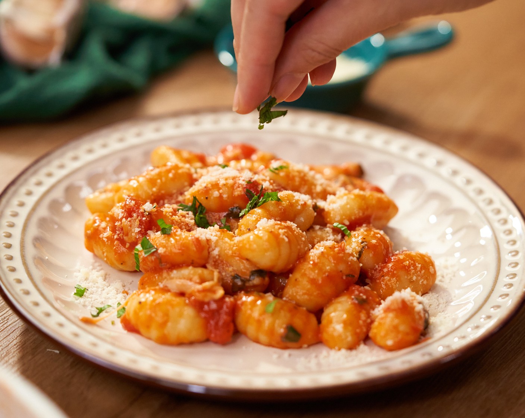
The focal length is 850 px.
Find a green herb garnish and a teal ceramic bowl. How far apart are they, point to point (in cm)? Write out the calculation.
Green herb garnish: at (258, 200), depth ≈ 37.5 cm
Teal ceramic bowl: at (352, 62), depth ≈ 58.1 cm
Difference across the image ≈ 11.5 cm
Depth difference = 58.1 − 37.5 = 20.6 cm
Straight-line distance = √(difference across the image² + depth difference²) = √(11.5² + 20.6²) = 23.6 cm
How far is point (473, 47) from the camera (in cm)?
68.2
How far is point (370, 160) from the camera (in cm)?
46.2
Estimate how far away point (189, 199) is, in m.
0.38
